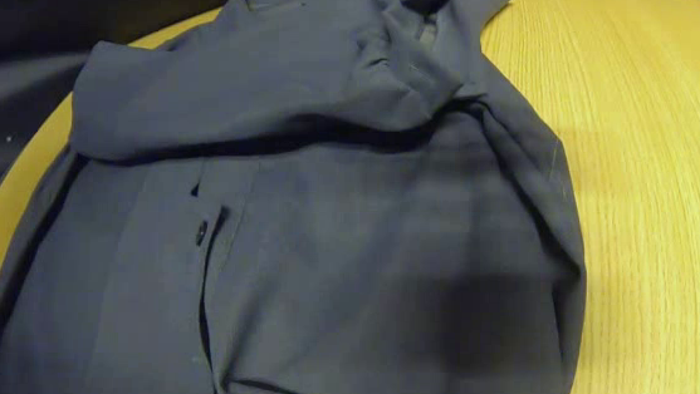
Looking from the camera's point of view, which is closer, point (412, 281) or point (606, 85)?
point (412, 281)

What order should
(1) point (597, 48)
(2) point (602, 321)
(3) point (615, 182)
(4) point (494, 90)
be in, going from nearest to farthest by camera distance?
(2) point (602, 321), (3) point (615, 182), (4) point (494, 90), (1) point (597, 48)

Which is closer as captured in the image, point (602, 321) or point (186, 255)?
point (602, 321)

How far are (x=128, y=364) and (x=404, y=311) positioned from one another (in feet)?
0.496

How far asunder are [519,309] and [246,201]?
0.157 metres

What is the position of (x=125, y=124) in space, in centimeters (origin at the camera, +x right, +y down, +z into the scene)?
(-17.0, -7.2, 26.7)

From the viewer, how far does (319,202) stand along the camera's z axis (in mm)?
211

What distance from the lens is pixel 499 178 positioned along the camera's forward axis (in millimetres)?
188

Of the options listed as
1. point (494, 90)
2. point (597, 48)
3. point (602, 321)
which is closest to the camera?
point (602, 321)

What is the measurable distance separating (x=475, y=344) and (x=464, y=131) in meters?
0.133

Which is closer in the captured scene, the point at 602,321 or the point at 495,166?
the point at 602,321

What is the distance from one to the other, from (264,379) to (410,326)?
0.225 ft

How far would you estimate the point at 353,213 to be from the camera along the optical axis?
0.657 feet

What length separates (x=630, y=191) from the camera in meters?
0.174

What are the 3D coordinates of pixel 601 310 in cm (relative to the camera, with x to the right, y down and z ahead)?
(10.6, 5.1, 13.9)

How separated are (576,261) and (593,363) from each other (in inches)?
2.00

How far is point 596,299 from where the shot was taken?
0.471 ft

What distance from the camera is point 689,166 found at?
0.569ft

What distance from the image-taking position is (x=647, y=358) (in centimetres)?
11.8

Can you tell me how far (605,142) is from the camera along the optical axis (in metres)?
0.201

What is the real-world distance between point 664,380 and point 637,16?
15.79 inches

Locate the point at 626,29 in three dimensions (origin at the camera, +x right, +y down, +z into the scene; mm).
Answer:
(236, -203, 289)

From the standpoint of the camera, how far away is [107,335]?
0.626 ft
